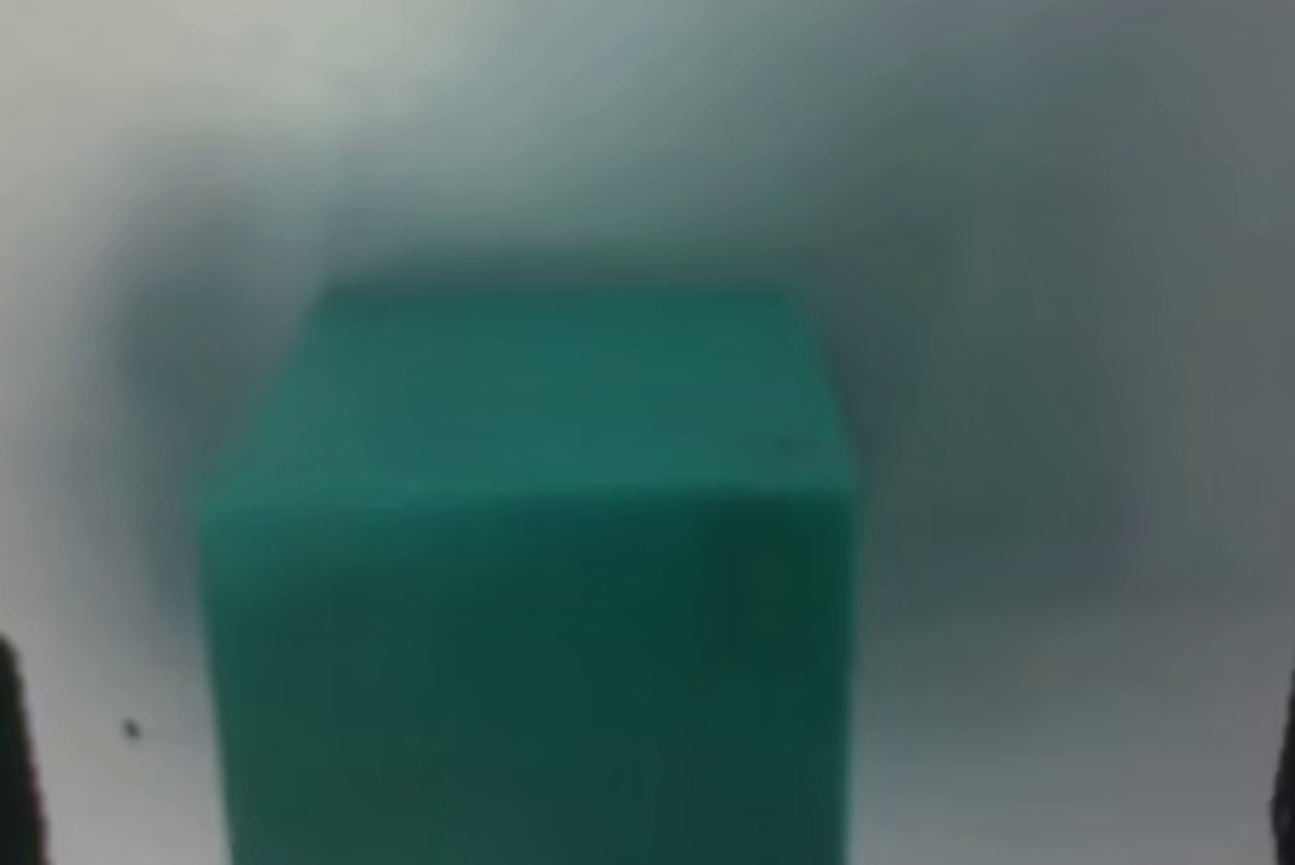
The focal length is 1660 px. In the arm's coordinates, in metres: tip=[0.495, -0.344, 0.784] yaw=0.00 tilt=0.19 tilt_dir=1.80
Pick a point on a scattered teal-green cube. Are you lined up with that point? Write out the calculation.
Scattered teal-green cube: at (524, 604)
Where the gripper would land: (620, 691)
Error right in the image ≈ -0.006 m
Error up in the image ≈ 0.012 m
Image right, in the arm's axes = (cos(yaw), sin(yaw)) = (cos(0.00), sin(0.00)) = (1.000, 0.000)
Image up, in the arm's axes = (-sin(yaw), cos(yaw)) = (0.000, 1.000)
Move = error right × image right + error up × image up = -0.006 × (1.000, 0.000) + 0.012 × (0.000, 1.000) = (-0.006, 0.012) m
New position = tip + move = (0.495, -0.344) + (-0.006, 0.012) = (0.489, -0.332) m
Length of the move = √((-0.006)² + 0.012²) = 0.013 m
Lined up (within 0.02 m)? 0.013 < 0.02, so yes
